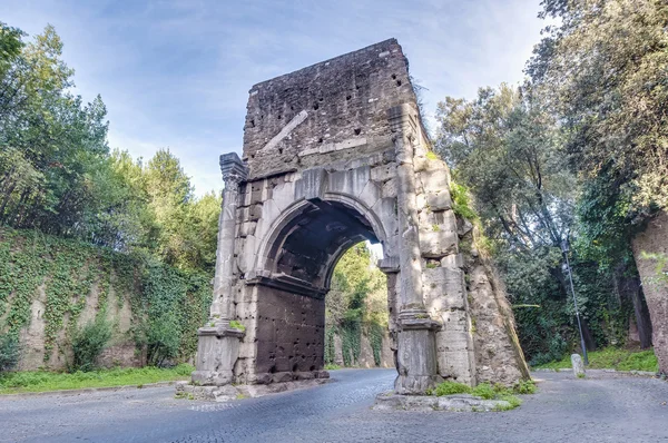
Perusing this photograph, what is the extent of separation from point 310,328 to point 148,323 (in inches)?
273

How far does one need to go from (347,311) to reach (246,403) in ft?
58.4

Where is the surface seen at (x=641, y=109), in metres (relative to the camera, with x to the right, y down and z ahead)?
(5.92, -2.15, 8.33)

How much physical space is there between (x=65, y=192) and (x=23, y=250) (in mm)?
3288

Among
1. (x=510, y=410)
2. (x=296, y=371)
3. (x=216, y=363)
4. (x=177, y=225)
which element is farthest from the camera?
(x=177, y=225)

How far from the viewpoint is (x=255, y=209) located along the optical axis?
34.7ft

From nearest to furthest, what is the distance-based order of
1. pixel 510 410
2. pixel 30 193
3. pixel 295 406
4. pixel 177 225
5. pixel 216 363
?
pixel 510 410, pixel 295 406, pixel 216 363, pixel 30 193, pixel 177 225

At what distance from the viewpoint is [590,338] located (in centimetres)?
1739

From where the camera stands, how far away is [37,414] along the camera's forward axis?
255 inches

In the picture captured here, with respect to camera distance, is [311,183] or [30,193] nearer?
[311,183]

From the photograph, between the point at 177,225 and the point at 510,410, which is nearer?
the point at 510,410

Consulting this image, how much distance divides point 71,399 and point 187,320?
8.11m

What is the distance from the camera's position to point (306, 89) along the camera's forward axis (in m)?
11.1

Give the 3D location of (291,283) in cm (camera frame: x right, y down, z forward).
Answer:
(-107, 154, 1076)

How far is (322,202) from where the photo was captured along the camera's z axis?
976cm

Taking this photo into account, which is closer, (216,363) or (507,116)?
(216,363)

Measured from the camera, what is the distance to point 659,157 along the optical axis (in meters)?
8.61

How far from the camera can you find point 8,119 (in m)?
12.5

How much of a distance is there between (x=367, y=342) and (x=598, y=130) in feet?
73.1

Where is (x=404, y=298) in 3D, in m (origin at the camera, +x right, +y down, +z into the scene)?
(1.26, 1.38, 7.72)

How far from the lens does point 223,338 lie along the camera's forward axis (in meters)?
8.95

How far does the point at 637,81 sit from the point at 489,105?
12.2 m

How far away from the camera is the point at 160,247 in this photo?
66.5ft
